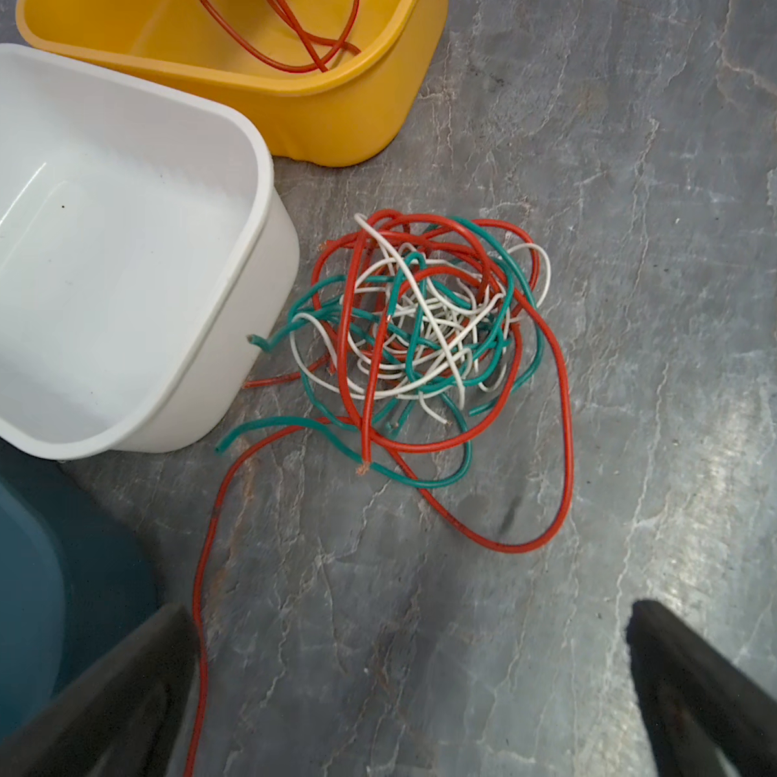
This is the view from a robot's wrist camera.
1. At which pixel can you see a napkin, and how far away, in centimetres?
This photo doesn't show any napkin.
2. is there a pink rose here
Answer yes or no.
no
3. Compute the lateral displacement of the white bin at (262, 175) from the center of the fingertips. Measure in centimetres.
5.7 cm to the left to line up with the white bin at (262, 175).
